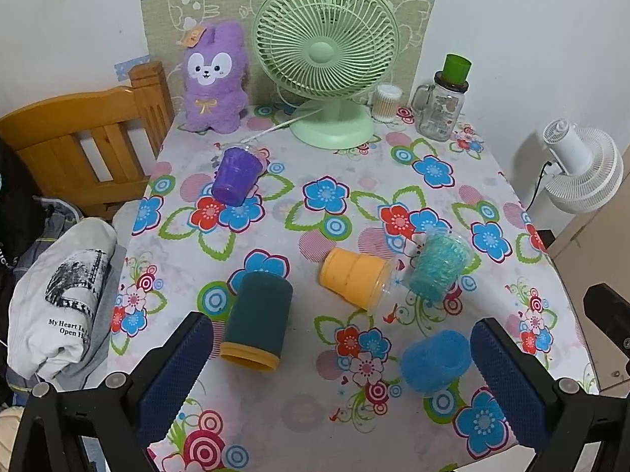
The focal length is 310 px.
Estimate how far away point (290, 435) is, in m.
0.28
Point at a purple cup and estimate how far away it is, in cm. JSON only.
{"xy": [240, 169], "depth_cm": 44.5}
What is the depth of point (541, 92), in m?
0.70
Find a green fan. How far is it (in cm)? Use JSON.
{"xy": [324, 35], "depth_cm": 36.1}
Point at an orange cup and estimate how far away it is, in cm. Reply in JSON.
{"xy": [355, 276], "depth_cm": 35.5}
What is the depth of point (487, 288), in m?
0.42
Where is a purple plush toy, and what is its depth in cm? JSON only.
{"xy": [215, 98], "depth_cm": 52.0}
